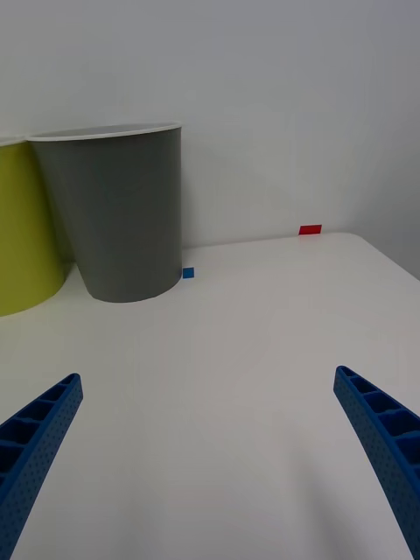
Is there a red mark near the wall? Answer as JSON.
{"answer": "yes"}
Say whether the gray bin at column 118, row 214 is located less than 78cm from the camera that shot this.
yep
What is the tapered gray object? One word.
Bin
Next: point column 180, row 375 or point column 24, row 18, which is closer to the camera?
point column 180, row 375
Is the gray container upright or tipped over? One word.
Upright
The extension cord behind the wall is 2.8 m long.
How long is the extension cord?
2.8 m
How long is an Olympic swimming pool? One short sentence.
An Olympic swimming pool is 50 meters long.
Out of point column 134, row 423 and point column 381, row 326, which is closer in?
point column 134, row 423
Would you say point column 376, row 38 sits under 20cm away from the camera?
nope
